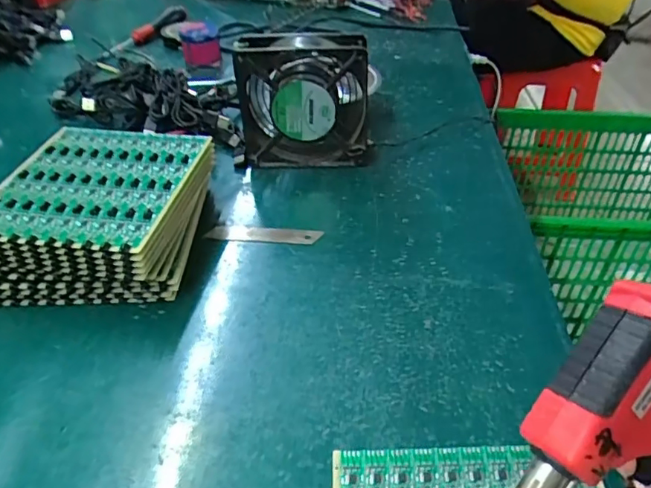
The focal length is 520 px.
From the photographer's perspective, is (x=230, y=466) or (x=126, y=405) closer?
(x=230, y=466)

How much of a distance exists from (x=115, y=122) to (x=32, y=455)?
1.303ft

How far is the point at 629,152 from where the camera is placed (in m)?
1.360

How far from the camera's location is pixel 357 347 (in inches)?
13.87

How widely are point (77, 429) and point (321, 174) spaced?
12.22 inches

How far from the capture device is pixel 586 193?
144.0cm

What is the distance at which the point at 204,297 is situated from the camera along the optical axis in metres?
0.394

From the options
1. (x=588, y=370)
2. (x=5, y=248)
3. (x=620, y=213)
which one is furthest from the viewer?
(x=620, y=213)

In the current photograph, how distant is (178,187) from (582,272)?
0.902 metres

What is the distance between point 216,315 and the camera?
0.379m

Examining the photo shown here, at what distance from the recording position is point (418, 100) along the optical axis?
2.096 ft

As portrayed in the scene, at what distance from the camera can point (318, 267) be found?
1.355 feet

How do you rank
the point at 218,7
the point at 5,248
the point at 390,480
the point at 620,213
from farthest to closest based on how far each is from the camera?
the point at 620,213, the point at 218,7, the point at 5,248, the point at 390,480

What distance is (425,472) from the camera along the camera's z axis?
282 mm

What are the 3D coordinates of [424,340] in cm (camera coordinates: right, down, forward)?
(6.8, 6.6, 35.4)

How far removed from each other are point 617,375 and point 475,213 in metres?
0.278

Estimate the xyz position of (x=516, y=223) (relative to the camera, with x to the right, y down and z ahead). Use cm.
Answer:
(16.6, -1.8, 44.6)

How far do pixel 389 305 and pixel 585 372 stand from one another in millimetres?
187

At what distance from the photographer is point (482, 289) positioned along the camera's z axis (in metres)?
0.389

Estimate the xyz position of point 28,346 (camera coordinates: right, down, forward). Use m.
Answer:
(-0.207, 0.071, 0.364)

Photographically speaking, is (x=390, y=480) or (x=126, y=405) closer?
(x=390, y=480)

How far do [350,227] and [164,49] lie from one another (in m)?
0.469

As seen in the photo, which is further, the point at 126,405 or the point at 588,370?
the point at 126,405
